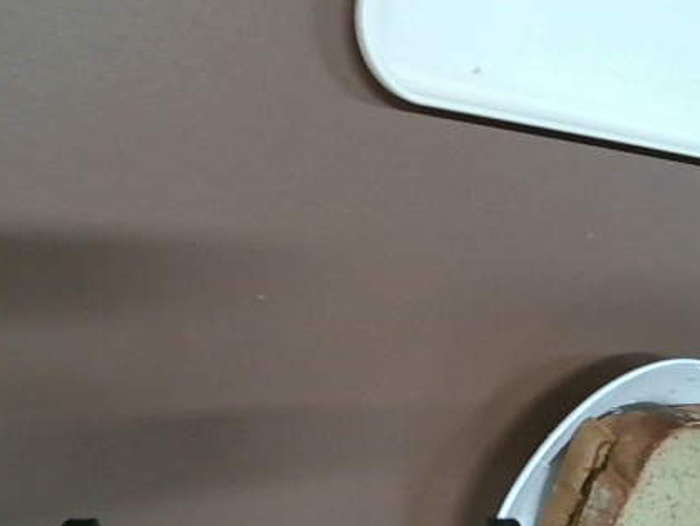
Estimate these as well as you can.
Which is further into the scene, the plate near (680, 374) or the surface at (190, 451)?
Options: the plate near (680, 374) | the surface at (190, 451)
the plate near (680, 374)
If you measured from the camera, how much farther would the top slice near (674, 521) be than the surface at (243, 131)?
Options: 4.2cm | 8.5cm
8.5cm
Estimate the true distance between the plate near (680, 374) and the top slice near (674, 521).
Options: 17.8cm | 27.0cm | 7.7cm | 11.7cm
7.7cm
What is the distance between the camera and the surface at (498, 180)?
Options: 14.2cm | 30.7cm
30.7cm
Which one is closer up, the surface at (402, 283) or the surface at (329, 47)?
Options: the surface at (329, 47) | the surface at (402, 283)
the surface at (329, 47)
Checking: how far is the surface at (190, 451) from the surface at (243, 131)?
Options: 7.4cm | 13.2cm
13.2cm
